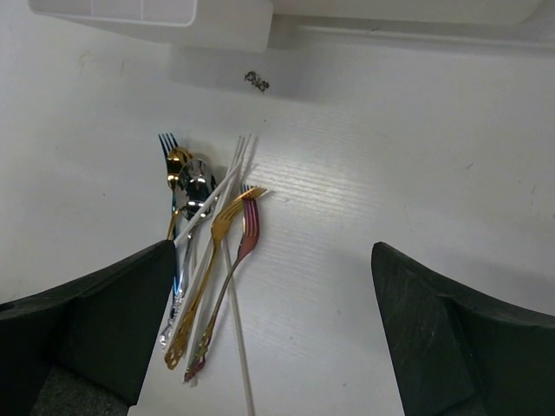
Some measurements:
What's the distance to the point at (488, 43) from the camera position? 263 millimetres
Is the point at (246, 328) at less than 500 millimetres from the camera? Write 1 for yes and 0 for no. 1
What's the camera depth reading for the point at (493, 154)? 259 millimetres
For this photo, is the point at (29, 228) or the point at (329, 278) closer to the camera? the point at (329, 278)
